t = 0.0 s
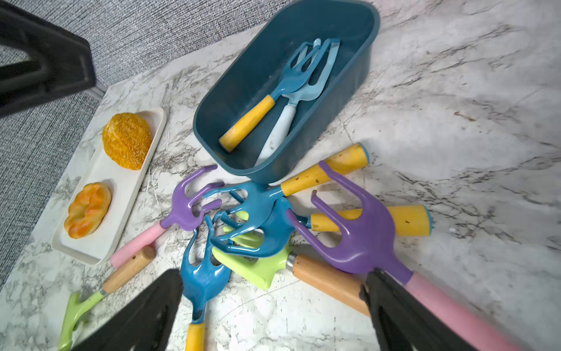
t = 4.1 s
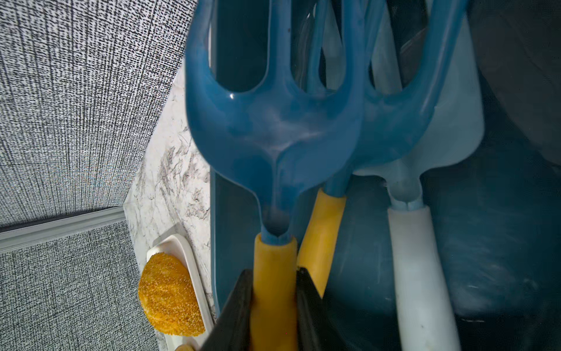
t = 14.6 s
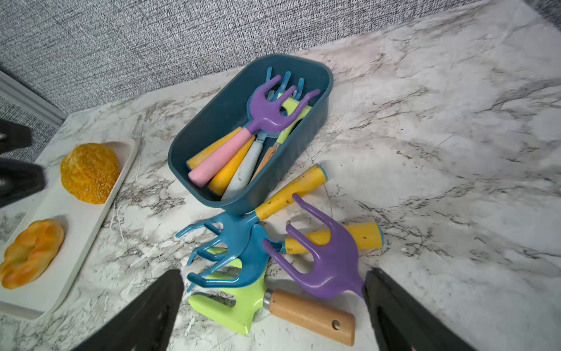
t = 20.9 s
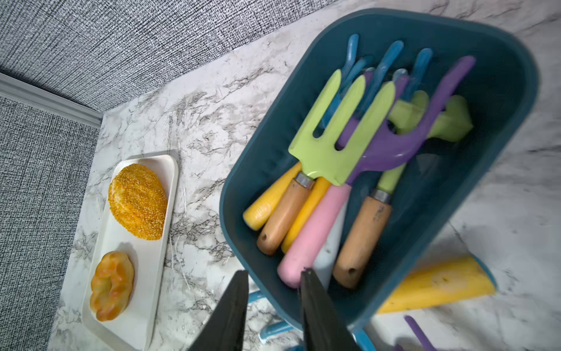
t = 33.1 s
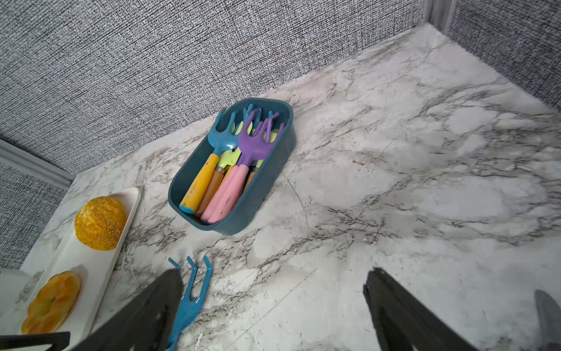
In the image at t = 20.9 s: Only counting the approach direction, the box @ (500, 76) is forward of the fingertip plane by 3.3 inches.
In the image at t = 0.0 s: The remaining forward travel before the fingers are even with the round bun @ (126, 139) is 11.8 inches.
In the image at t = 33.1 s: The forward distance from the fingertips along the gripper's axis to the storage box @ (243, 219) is 6.7 inches.
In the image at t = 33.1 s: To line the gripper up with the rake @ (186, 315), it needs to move 5.0 inches left.
